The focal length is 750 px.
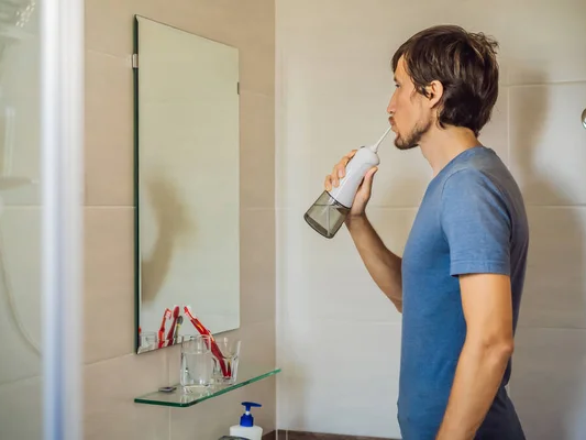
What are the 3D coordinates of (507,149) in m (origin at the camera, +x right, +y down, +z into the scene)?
(0.53, -0.18, 1.86)

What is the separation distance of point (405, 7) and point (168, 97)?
743 mm

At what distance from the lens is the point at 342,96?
1988 millimetres

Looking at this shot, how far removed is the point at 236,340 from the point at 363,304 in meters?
0.37

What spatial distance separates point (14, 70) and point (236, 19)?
4.13 feet

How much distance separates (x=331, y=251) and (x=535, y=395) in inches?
24.6

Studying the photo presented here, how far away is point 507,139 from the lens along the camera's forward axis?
186 cm

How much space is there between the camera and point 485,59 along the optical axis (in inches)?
53.8

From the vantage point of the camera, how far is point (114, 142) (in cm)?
140

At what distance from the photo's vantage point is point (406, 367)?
1340 millimetres

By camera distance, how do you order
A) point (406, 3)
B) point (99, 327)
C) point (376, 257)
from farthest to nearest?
point (406, 3) → point (376, 257) → point (99, 327)

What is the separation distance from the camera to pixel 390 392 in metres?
1.96

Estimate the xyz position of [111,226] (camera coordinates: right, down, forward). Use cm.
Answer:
(-34, 1, 139)

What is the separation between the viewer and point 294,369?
204cm

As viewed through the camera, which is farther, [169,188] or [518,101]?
[518,101]

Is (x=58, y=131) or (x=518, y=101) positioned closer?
(x=58, y=131)

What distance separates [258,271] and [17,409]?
1314mm

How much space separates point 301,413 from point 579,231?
86 cm

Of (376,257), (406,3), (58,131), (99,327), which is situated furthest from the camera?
(406,3)

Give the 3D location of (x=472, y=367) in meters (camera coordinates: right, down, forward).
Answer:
(0.27, 0.22, 1.13)

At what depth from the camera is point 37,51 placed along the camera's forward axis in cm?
61

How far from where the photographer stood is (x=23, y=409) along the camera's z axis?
643mm
